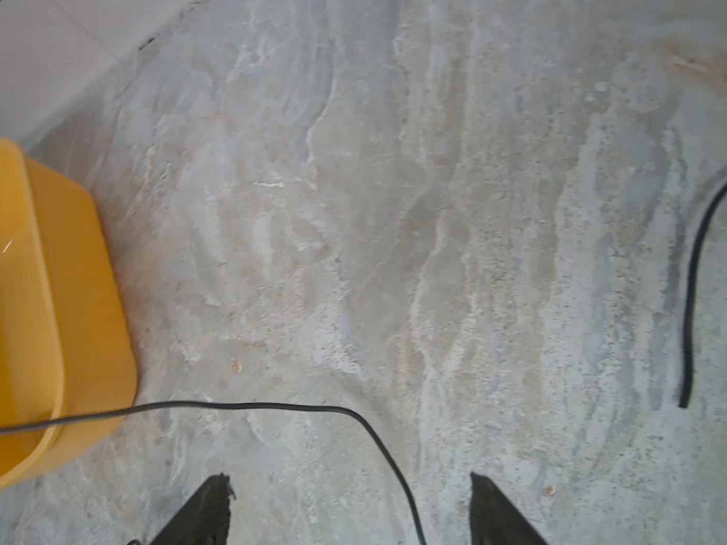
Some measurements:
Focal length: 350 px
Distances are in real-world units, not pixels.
The direct distance between pixel [405, 31] and pixel [195, 121] works out to 18.2 centimetres.
The distance from the camera to pixel [477, 170] is 22.1 centimetres.
In this photo, of pixel [195, 121] and pixel [405, 31], the one closer to the camera is pixel [405, 31].
Pixel [634, 273] and pixel [110, 195] are 39.8 centimetres apart.
In camera coordinates, pixel [110, 195] has a depth of 31.6 centimetres.
In the depth comparison of pixel [325, 153] and pixel [634, 273], the closer one is pixel [634, 273].
